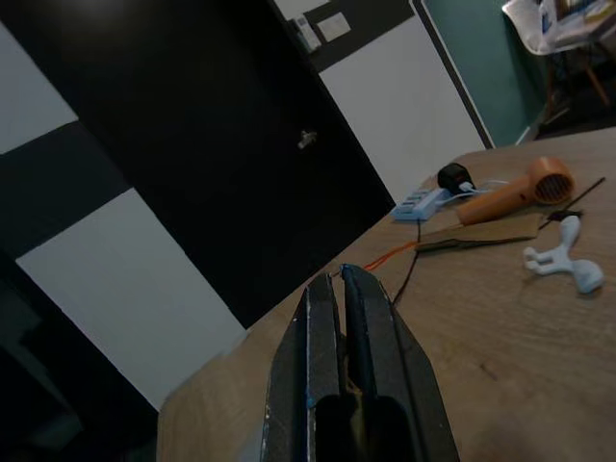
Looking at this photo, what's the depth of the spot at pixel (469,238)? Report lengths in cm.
The z-distance from the camera to the spot at pixel (469,238) is 55.7cm.
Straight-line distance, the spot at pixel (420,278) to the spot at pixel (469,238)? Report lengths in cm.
The direct distance between the spot at pixel (420,278) and the spot at pixel (469,238) works out to 9.0cm.
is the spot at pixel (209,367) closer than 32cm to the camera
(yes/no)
No
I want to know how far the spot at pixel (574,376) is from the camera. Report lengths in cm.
The spot at pixel (574,376) lies at roughly 30.7cm from the camera.
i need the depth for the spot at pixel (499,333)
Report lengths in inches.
The distance from the camera to the spot at pixel (499,333) is 15.2in.
